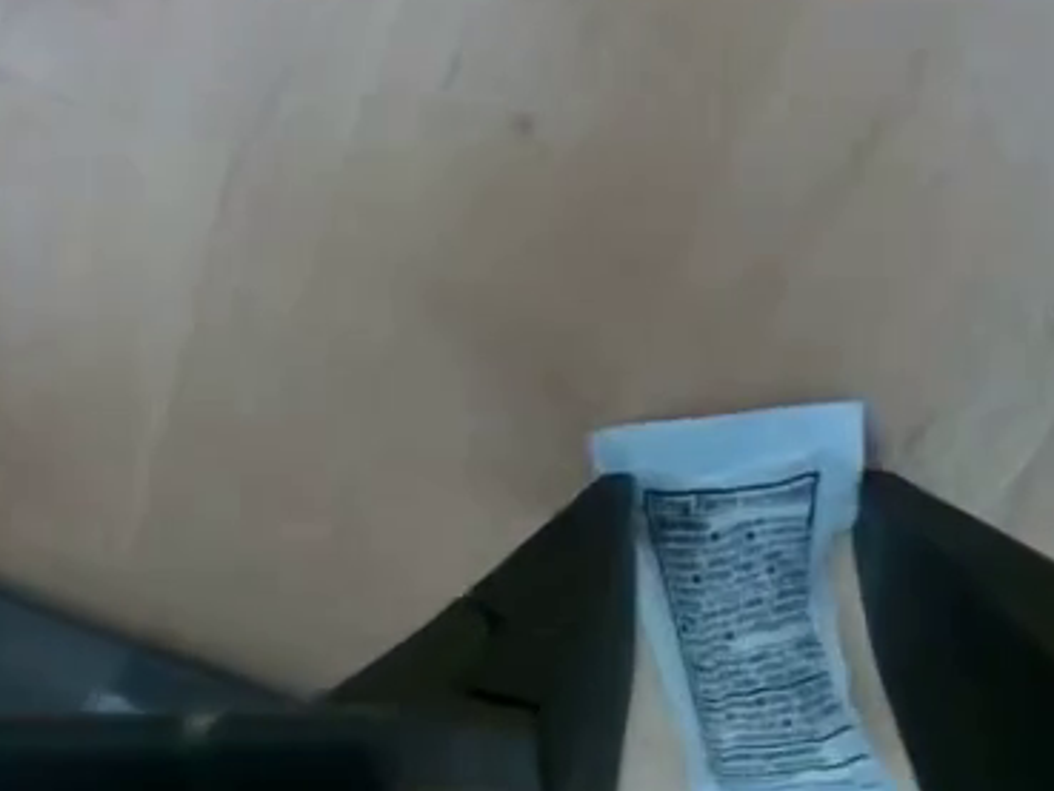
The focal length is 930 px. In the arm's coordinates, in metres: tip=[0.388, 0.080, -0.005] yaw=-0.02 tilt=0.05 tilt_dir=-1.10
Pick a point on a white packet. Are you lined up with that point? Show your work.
White packet: pixel (749, 475)
Going straight down, the gripper lands at: (738, 504)
Gap right in the image ~ 0.000 m
Gap up in the image ~ 0.008 m
Image right, in the arm's axes = (cos(yaw), sin(yaw)) = (cos(-0.02), sin(-0.02)) = (1.000, -0.020)
Image up, in the arm's axes = (-sin(yaw), cos(yaw)) = (0.020, 1.000)
Move = gap right * image right + gap up * image up = 0.000 * (1.000, -0.020) + 0.008 * (0.020, 1.000) = (0.000, 0.008) m
Target = tip + move = (0.388, 0.080) + (0.000, 0.008) = (0.388, 0.088) m
Distance to move = sqrt(0.000**2 + 0.008**2) = 0.008 m
Lined up (within 0.02 m)? 0.008 < 0.02, so yes
